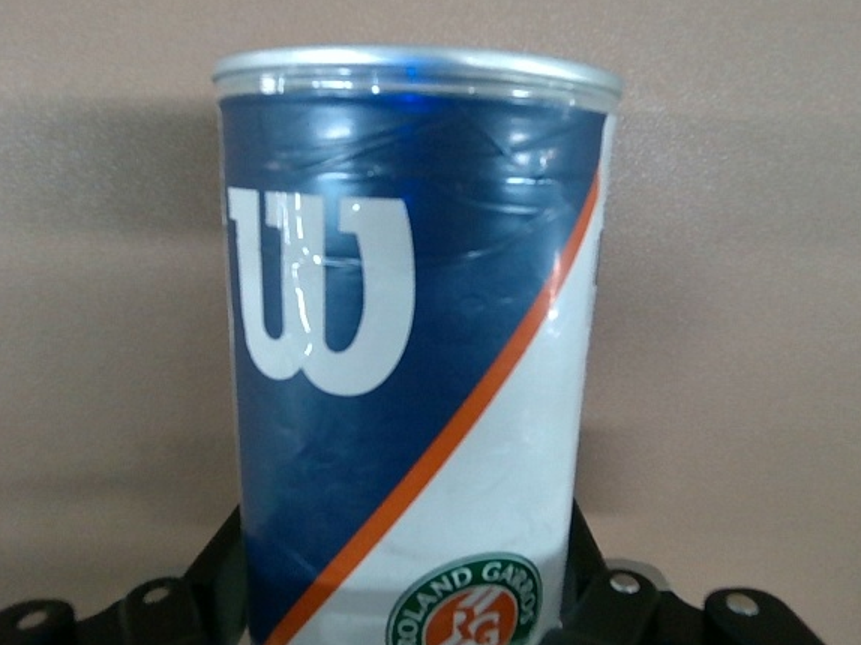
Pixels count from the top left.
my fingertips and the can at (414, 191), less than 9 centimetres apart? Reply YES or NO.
NO
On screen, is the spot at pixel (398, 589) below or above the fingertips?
below
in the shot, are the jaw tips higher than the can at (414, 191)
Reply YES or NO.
NO
